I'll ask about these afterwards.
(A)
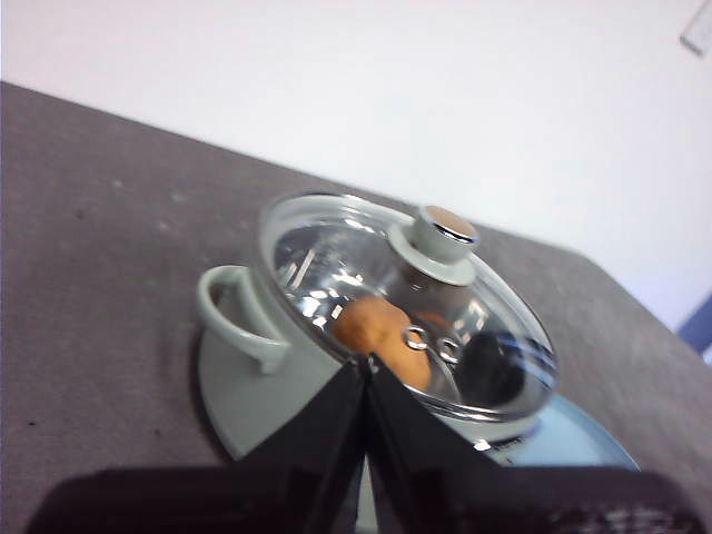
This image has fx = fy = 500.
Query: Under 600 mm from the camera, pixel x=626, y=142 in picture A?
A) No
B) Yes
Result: A) No
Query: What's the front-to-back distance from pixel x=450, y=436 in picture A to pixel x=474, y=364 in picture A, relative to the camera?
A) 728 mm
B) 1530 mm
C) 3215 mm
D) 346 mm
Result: D) 346 mm
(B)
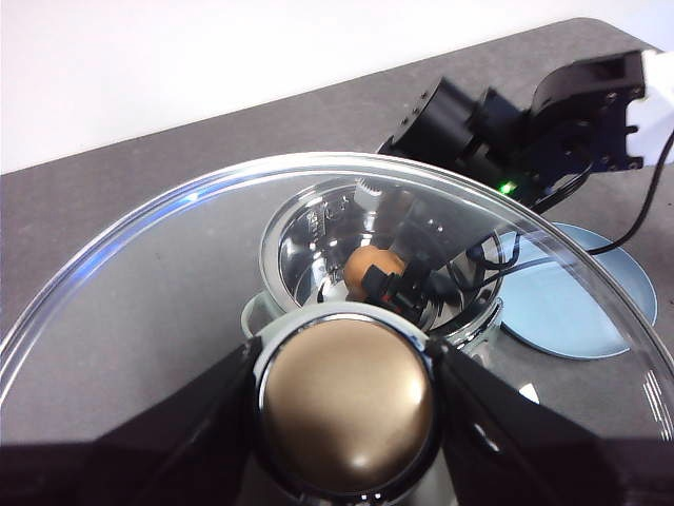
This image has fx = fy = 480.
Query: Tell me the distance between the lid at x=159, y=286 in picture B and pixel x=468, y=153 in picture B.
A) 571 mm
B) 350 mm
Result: B) 350 mm
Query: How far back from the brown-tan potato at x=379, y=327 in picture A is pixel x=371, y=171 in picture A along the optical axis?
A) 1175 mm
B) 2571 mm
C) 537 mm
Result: C) 537 mm
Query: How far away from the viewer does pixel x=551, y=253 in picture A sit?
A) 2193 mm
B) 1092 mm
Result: B) 1092 mm
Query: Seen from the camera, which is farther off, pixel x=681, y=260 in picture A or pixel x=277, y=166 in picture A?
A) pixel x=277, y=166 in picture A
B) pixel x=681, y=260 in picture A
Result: B) pixel x=681, y=260 in picture A
